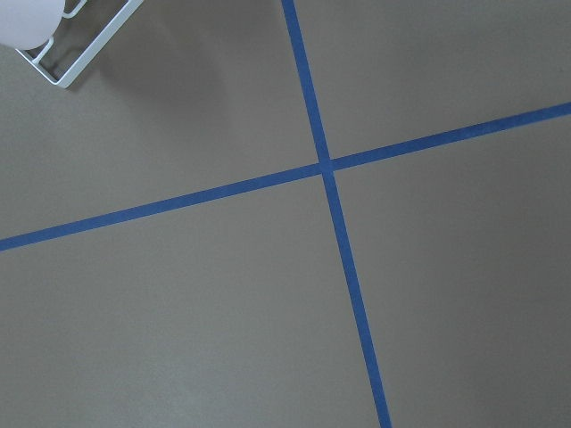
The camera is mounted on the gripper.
how far away is the point at (347,215) from the camera in this shot
36.1 cm
how far the point at (403,318) from the point at (367,365)
5.3 cm
I'd like the distance from the camera to the point at (56,101).
36.7 cm
For this image, is the point at (367,365) less than 90 cm away from the camera? Reply YES or NO.
YES
From this vantage point, how far off is the point at (403,318)?
36.6 cm
